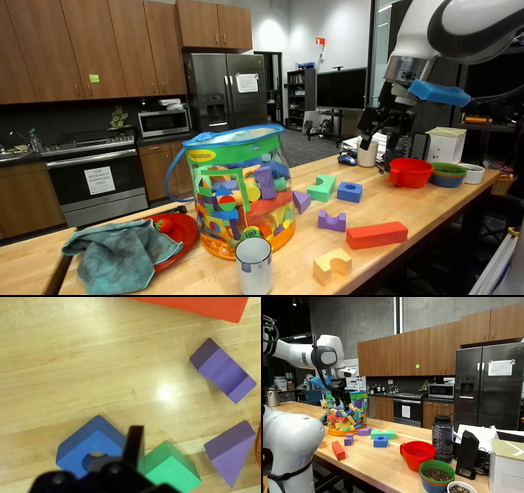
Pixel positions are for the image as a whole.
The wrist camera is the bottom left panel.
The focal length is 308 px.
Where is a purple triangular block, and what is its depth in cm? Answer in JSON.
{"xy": [230, 451], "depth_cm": 43.6}
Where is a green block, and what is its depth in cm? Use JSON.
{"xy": [172, 470], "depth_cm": 42.7}
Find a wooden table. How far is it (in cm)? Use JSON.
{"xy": [8, 349], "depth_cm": 34.1}
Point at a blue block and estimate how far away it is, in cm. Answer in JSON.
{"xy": [84, 440], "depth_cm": 38.0}
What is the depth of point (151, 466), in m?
0.427
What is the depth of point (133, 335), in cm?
36.2
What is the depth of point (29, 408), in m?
0.381
